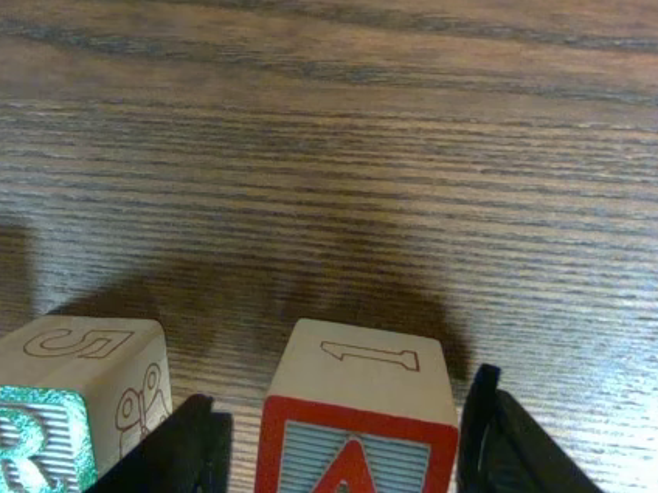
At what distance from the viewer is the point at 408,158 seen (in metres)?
0.095

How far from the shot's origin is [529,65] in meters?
0.090

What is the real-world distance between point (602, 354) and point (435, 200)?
0.149 feet

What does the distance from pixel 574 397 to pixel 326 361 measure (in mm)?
54

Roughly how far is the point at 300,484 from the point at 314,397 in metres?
0.015

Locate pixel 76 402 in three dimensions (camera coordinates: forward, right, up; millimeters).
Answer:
(81, -41, -26)

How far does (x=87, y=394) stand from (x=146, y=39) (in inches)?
2.60

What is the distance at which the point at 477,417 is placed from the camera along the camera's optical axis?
8.3cm

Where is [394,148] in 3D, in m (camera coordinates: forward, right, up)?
(0.095, 0.012, 0.019)

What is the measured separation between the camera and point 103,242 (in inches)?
4.20

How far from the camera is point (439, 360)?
9.4 centimetres

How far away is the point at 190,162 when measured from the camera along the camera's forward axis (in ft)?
0.329

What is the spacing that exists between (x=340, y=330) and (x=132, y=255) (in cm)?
4.7

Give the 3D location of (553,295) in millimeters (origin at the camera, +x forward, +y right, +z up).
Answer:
(99, 44, -9)

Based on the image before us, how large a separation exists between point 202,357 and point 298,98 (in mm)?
59

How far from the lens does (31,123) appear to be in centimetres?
10.2

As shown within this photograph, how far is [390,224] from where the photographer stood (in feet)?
0.324

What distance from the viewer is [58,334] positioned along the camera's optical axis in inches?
3.98
